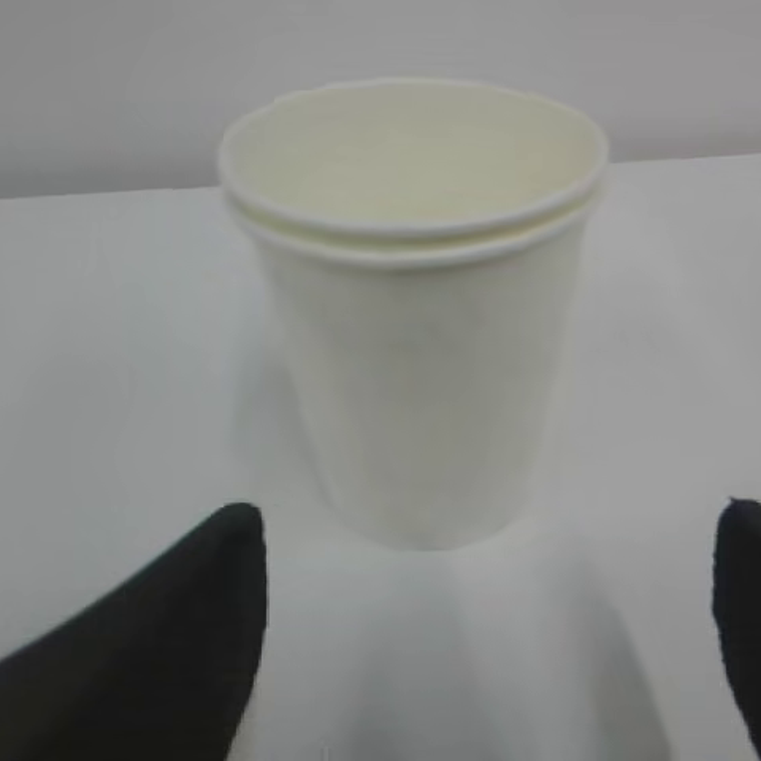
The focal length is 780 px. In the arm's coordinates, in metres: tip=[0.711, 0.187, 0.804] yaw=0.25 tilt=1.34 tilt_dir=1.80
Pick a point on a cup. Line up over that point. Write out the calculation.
Cup: at (393, 230)
Where the gripper would land: (475, 705)
Gap right in the picture ≈ -0.018 m
Gap up in the picture ≈ 0.027 m
Picture right, in the arm's axes = (cos(yaw), sin(yaw)) = (cos(0.25), sin(0.25)) = (0.969, 0.247)
Picture up, in the arm's axes = (-sin(yaw), cos(yaw)) = (-0.247, 0.969)
Move = gap right * picture right + gap up * picture up = -0.018 * (0.969, 0.247) + 0.027 * (-0.247, 0.969) = (-0.024, 0.022) m
Goal = tip + move = (0.711, 0.187) + (-0.024, 0.022) = (0.687, 0.209) m
Distance to move = sqrt((-0.024)^2 + 0.022^2) = 0.033 m
Lined up before the move (within 0.02 m)? 0.033 >= 0.02, so no
